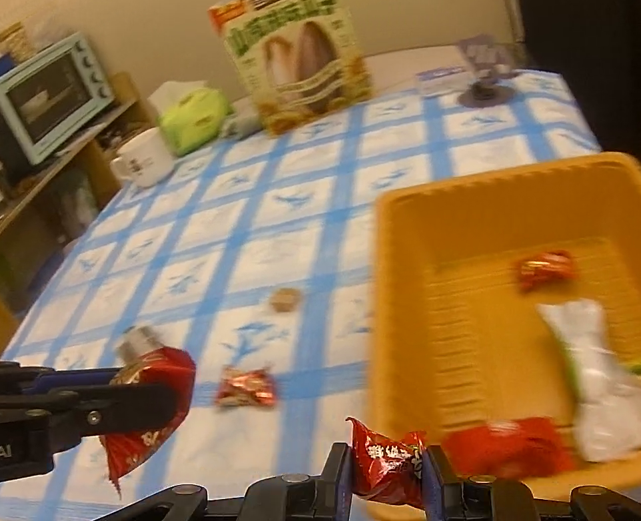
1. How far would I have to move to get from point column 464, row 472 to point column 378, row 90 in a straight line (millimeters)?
730
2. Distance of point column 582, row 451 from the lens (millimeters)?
235
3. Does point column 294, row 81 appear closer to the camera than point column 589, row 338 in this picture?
no
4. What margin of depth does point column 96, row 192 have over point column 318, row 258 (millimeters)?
1007
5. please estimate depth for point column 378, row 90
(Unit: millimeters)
842
